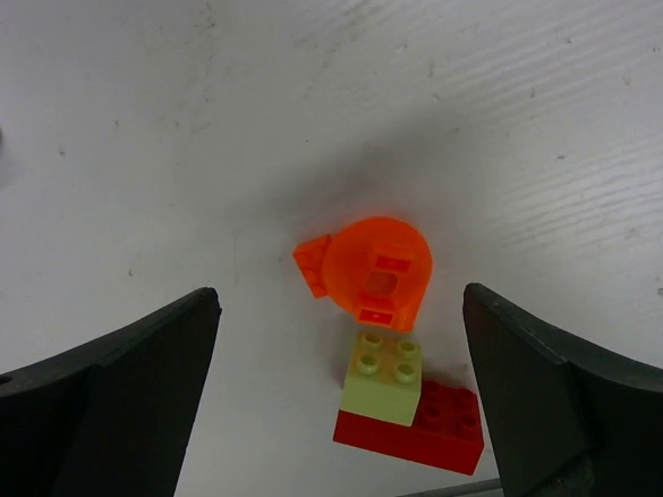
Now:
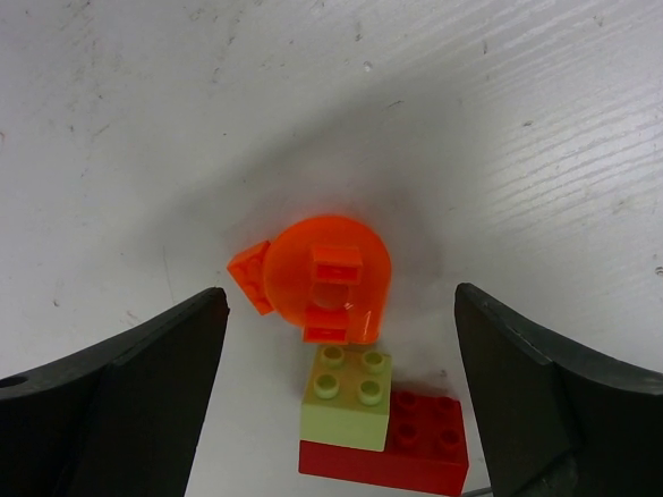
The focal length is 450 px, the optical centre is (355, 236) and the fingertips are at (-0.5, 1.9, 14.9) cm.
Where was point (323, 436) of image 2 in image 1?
[360, 407]
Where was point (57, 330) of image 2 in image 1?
[126, 298]
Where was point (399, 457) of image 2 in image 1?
[424, 433]
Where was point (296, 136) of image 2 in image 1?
[367, 148]
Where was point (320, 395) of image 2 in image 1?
[362, 371]
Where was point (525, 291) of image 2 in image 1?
[545, 298]
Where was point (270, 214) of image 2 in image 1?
[334, 212]
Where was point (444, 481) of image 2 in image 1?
[462, 459]
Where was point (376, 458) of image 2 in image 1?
[404, 433]
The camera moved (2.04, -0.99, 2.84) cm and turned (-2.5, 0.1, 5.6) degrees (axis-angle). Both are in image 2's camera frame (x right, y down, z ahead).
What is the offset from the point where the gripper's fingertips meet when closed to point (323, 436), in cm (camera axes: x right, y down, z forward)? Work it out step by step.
Match in image 1: (360, 407)
Lens distortion: small
With the camera's turn undone = (360, 407) rotated by (2.5, -0.1, -5.6) degrees = (375, 384)
Parallax in x = 375 − 323 = 52 px
Pixels from centre = 375 − 355 = 20 px
Depth = (focal length × move right − pixels from centre × move ahead) / parallax = (450 × 2.04 − 20 × 2.84) / 52 = (918 − 56.8) / 52 = 861.2 / 52 = 16.6 cm
Right of the camera = (x − centre x) × depth / focal length = (323 − 355) × 16.6 / 450 = -1.2 cm
Down from the camera = (y − centre y) × depth / focal length = (436 − 236) × 16.6 / 450 = 7.4 cm
From the fingertips = (right, down, depth) − fingertips = (-1.2, 7.4, 16.6) − (-0.5, 1.9, 14.9) = (-0.7, 5.5, 1.7) cm
Is that point where the fingertips would close? no
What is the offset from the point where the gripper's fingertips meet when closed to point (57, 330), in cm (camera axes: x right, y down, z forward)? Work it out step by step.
Match in image 1: (126, 298)
Lens distortion: small
With the camera's turn undone = (126, 298) rotated by (2.5, -0.1, -5.6) degrees = (133, 300)
Parallax in x = 133 − 57 = 76 px
Pixels from centre = 133 − 355 = -222 px
Depth = (focal length × move right − pixels from centre × move ahead) / parallax = (450 × 2.04 − (-222) × 2.84) / 76 = (918 − (-630.48)) / 76 = 1548.48 / 76 = 20.4 cm
Right of the camera ≈ -13.8 cm
Down from the camera ≈ 4.3 cm
From the fingertips = (right, down, depth) − fingertips = (-13.8, 4.3, 20.4) − (-0.5, 1.9, 14.9) = (-13.3, 2.4, 5.5) cm
Is that point where the fingertips would close? no
